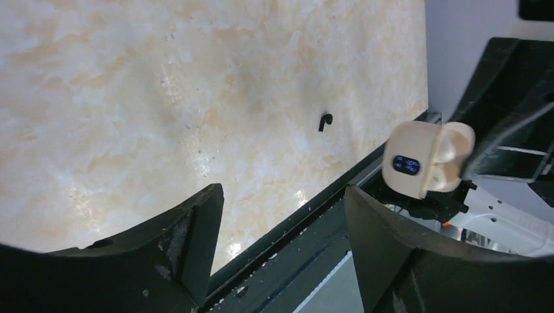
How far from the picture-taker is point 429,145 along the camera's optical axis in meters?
0.175

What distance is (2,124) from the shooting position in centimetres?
20.2

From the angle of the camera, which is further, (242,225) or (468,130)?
(242,225)

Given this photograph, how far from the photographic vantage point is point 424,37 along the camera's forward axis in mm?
620

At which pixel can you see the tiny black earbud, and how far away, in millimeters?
(324, 121), 428 millimeters

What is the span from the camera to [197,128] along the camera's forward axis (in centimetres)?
30.1

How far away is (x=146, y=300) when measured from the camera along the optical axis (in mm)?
69

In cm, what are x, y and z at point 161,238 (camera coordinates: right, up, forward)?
(-3.4, -2.3, 7.9)

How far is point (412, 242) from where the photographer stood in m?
0.076

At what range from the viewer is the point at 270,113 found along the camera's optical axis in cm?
36.3

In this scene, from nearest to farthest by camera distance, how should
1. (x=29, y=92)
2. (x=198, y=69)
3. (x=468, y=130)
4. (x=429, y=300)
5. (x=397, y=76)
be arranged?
(x=429, y=300)
(x=468, y=130)
(x=29, y=92)
(x=198, y=69)
(x=397, y=76)

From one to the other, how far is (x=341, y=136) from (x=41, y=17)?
1.275ft

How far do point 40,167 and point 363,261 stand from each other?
0.817 feet

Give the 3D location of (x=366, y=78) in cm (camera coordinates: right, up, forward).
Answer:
(15.0, 13.7, 49.6)

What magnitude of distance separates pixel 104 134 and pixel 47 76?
57 mm

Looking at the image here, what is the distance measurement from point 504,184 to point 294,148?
1.991 feet

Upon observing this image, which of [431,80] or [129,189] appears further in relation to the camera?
[431,80]

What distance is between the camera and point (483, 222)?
17.07 inches
